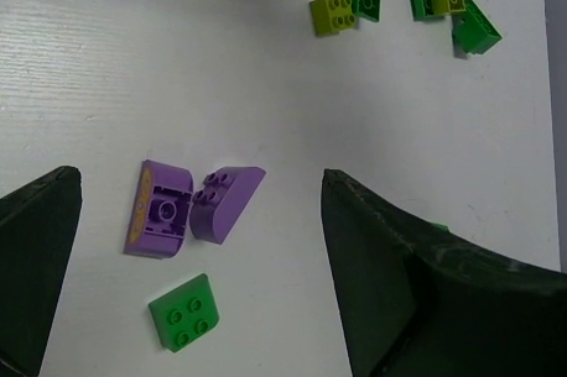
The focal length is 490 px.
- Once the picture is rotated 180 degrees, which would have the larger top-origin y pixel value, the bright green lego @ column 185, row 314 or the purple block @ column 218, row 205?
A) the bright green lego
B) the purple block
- B
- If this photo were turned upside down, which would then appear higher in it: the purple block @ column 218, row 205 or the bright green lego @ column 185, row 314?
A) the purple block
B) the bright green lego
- B
